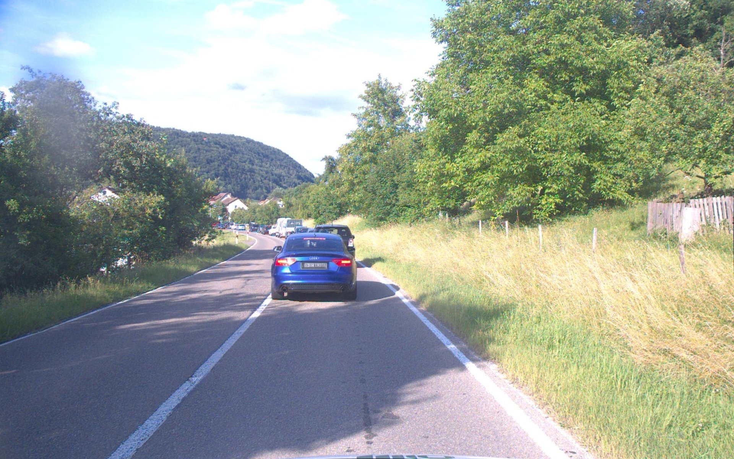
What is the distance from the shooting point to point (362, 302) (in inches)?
499

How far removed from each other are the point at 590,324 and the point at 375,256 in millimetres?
20067

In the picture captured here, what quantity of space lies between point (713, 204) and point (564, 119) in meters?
8.66

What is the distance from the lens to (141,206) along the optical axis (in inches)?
808

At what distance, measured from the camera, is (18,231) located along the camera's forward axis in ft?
43.1

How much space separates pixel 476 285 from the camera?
1424 centimetres

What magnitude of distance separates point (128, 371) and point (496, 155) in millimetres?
18706

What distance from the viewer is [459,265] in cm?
1731

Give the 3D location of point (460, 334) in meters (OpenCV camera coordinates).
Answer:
(1.29, 1.51, 9.07)

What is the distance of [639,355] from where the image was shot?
262 inches

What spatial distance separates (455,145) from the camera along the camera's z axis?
3181cm

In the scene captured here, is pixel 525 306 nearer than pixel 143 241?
Yes

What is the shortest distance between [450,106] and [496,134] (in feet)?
7.86

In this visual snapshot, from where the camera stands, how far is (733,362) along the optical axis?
5584 millimetres

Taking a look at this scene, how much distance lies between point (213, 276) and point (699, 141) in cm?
1417

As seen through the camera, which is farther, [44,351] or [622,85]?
[622,85]

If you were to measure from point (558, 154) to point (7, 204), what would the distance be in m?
18.0

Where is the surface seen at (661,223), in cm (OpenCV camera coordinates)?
(800, -5, 1710)

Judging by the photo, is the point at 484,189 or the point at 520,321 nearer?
the point at 520,321

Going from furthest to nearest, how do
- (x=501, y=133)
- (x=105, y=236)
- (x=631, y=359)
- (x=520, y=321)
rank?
(x=501, y=133)
(x=105, y=236)
(x=520, y=321)
(x=631, y=359)

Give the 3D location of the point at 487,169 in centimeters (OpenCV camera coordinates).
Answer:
(503, -235, 2713)

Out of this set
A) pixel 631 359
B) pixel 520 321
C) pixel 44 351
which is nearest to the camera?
pixel 631 359

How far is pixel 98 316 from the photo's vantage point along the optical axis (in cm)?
1053
